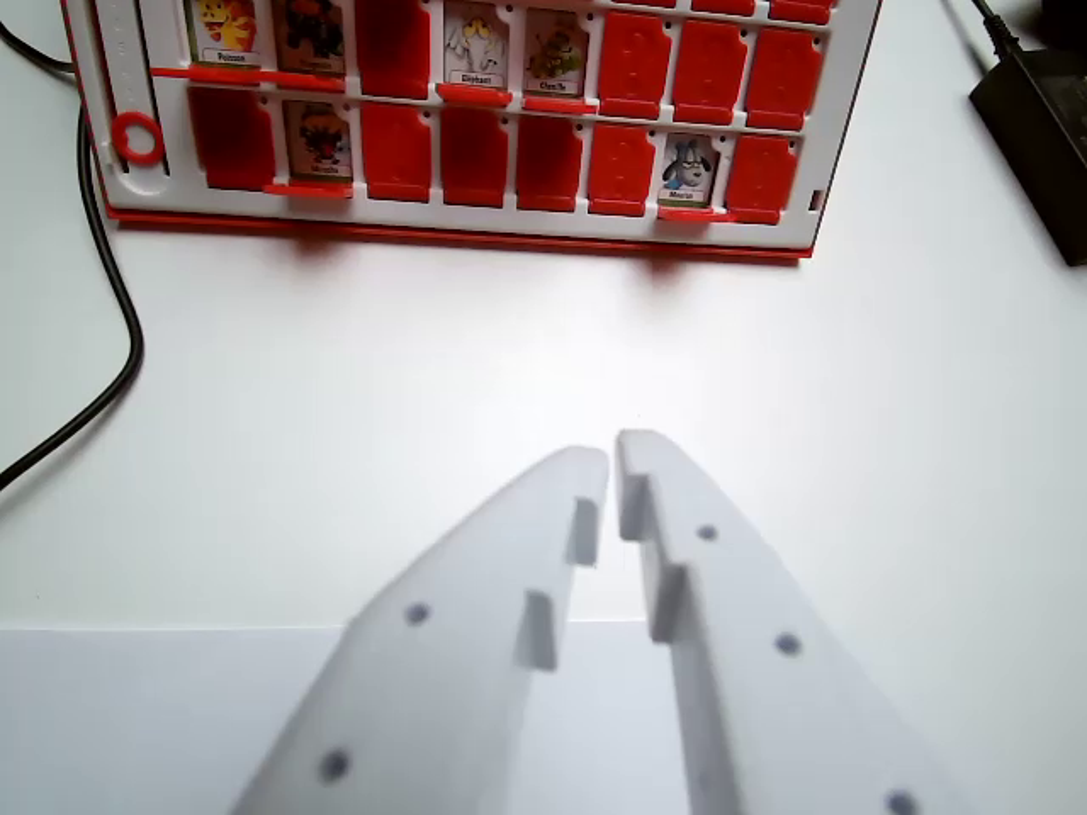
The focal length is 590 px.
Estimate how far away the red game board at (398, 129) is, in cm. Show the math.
Actual size ≈ 30.4 cm
Edges: (94, 129), (846, 129)
Size in pixels = 846 - 94 = 752 px
Distance from the camera = focal length * actual size / size in pixels = 590 * 30.4 / 752 = 23.9 cm
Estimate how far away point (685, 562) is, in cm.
6.8
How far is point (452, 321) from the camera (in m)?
0.251
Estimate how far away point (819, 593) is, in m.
0.228
